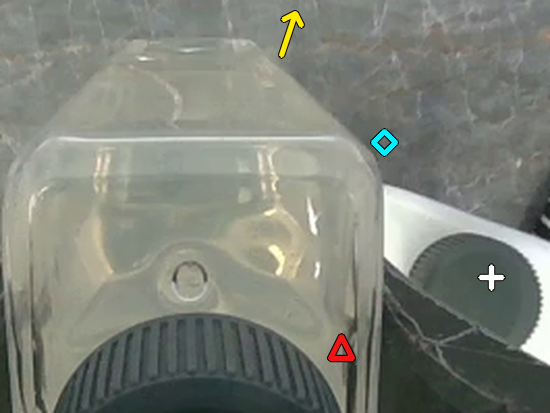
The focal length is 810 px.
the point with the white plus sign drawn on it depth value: 9in
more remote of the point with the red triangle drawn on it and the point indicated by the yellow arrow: The point indicated by the yellow arrow
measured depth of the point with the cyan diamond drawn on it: 16in
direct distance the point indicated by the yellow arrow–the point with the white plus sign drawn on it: 8in
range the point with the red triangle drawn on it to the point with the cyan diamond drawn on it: 12in
